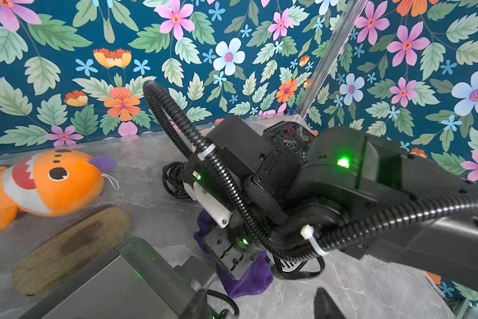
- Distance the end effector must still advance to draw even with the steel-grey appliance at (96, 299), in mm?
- about 29 millimeters
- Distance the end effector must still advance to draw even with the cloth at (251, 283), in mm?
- about 163 millimeters
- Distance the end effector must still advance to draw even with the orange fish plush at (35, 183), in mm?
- about 228 millimeters
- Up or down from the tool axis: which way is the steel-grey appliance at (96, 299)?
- down
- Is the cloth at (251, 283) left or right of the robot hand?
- left
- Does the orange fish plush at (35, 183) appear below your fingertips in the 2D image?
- no
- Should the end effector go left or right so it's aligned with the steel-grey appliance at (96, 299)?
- left
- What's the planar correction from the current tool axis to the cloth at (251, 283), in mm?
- left: 21 millimeters and down: 197 millimeters
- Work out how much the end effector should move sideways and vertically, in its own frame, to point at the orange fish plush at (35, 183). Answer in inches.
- left: 14 inches and down: 3 inches
